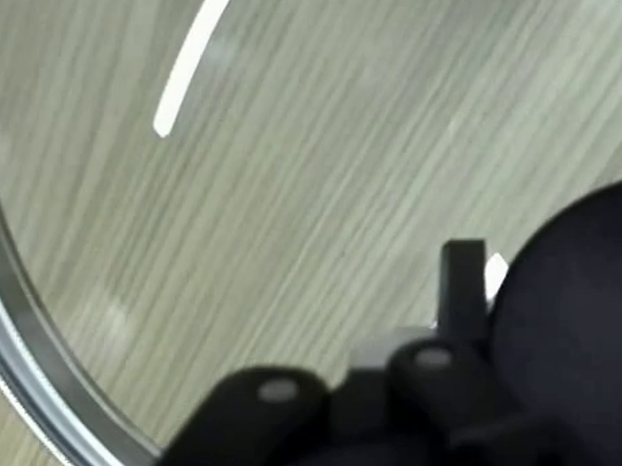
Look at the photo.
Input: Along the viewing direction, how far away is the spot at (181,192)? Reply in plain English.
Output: Close to 0.309 m.
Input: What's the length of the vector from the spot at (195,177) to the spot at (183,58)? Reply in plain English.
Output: Looks like 0.038 m.
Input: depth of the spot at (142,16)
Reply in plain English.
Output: About 0.281 m.
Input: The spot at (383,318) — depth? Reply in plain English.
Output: It's about 0.327 m away.
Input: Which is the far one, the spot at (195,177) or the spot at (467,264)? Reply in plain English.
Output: The farther one is the spot at (195,177).
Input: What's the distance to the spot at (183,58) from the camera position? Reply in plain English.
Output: About 0.286 m.
